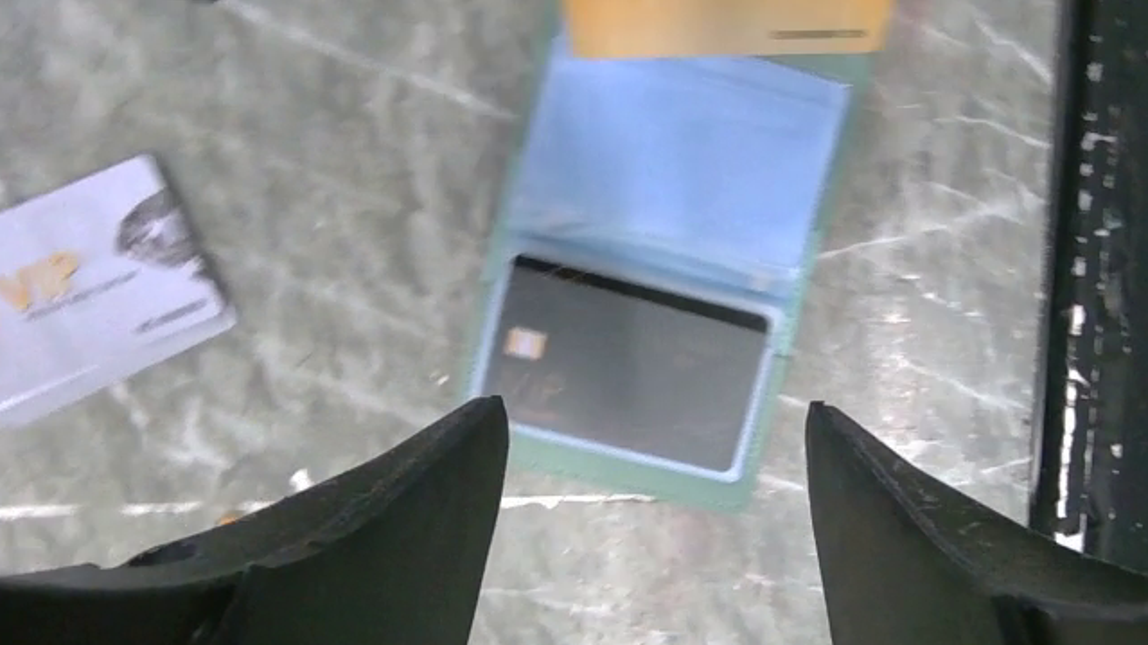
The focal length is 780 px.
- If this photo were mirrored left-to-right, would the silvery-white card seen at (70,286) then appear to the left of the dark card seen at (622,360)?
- No
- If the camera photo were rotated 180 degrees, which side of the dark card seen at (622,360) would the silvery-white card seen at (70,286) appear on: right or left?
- Right
